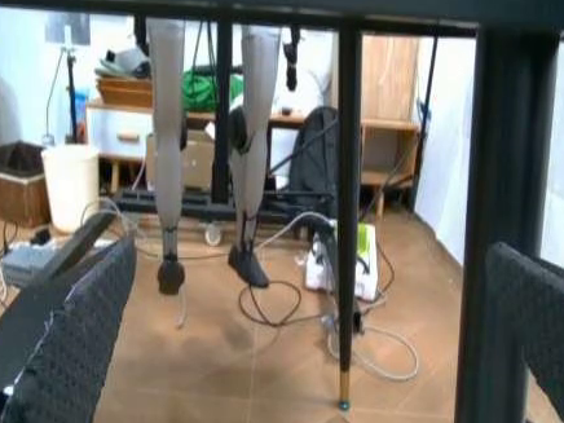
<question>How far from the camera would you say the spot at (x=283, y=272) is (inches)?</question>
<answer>71.4 inches</answer>
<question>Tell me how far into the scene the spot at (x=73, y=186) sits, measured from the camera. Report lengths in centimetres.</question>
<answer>189.5 centimetres</answer>
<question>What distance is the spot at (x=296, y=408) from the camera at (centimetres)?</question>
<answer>114.8 centimetres</answer>
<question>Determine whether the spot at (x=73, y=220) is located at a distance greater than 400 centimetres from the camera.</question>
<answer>no</answer>
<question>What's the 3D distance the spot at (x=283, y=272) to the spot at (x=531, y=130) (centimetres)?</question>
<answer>156.5 centimetres</answer>
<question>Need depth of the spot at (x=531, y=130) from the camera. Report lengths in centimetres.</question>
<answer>27.6 centimetres</answer>
